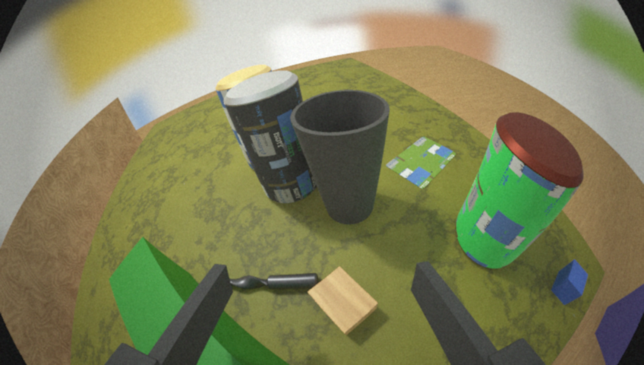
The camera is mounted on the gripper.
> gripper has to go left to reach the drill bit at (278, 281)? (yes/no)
Yes
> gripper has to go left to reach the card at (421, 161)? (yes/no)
No
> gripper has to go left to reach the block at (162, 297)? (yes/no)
Yes
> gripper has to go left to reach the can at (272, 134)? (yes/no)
Yes
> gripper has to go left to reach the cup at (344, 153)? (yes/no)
No
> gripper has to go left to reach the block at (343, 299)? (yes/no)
No
